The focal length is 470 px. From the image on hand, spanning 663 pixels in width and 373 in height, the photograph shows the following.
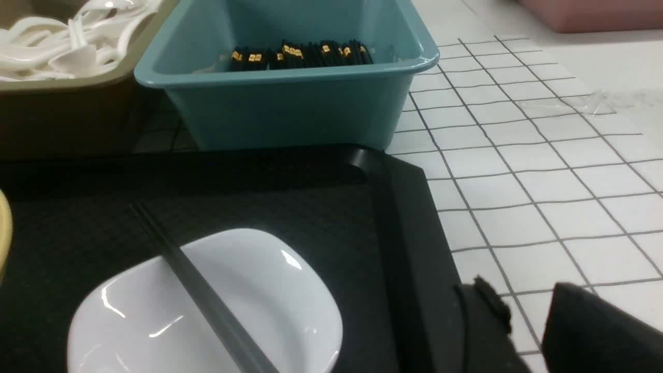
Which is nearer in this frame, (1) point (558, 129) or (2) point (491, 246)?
(2) point (491, 246)

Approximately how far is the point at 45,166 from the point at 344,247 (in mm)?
274

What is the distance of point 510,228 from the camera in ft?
1.095

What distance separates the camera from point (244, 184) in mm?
384

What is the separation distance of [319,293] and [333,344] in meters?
0.032

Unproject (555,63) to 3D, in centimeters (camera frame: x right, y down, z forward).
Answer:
(24.0, -14.7, 53.0)

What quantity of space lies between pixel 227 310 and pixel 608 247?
24.9 cm

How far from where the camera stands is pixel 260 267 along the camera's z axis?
0.278 meters

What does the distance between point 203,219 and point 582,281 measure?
263mm

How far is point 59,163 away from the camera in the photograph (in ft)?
1.322

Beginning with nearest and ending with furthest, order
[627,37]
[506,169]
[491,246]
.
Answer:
[491,246], [506,169], [627,37]

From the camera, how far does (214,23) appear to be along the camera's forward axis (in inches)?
21.30

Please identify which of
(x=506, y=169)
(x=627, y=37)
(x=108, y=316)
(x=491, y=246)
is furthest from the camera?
(x=627, y=37)

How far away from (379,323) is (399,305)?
0.59 inches

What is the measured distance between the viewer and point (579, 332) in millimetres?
88

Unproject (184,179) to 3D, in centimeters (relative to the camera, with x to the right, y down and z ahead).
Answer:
(-13.1, -1.3, 39.2)

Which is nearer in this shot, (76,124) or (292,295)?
(292,295)

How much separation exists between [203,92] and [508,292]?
9.99 inches

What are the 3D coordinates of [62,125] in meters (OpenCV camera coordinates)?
(-0.223, -0.056, 0.379)

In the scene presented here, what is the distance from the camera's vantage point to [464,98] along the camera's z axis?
0.482 meters

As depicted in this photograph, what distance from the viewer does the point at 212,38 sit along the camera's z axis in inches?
20.63

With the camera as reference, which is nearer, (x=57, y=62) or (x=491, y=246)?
(x=491, y=246)

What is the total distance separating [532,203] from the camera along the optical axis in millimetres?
353
